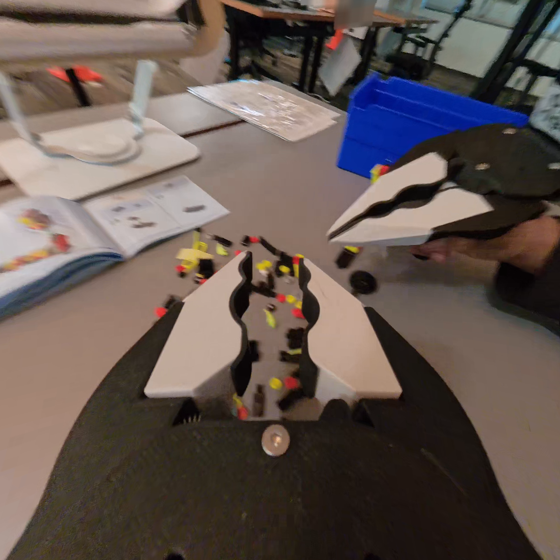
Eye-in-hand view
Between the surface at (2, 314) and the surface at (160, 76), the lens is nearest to the surface at (2, 314).
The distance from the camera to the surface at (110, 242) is 24 cm.
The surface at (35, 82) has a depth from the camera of 201 cm.
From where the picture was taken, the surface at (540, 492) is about 17 cm away.
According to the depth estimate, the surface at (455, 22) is 229 cm from the camera.
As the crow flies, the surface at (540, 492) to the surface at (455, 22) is 373 cm.
